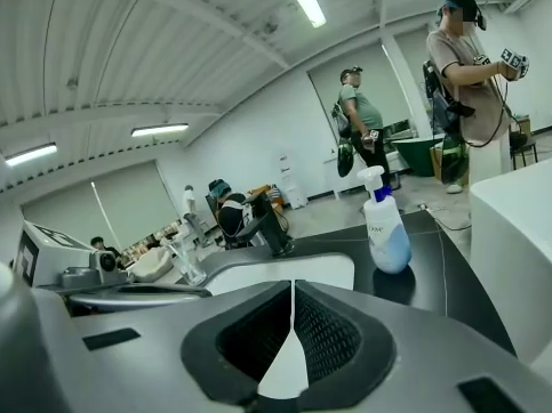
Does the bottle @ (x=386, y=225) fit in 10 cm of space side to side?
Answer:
yep
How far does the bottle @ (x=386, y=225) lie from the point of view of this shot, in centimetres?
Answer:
22.0 cm
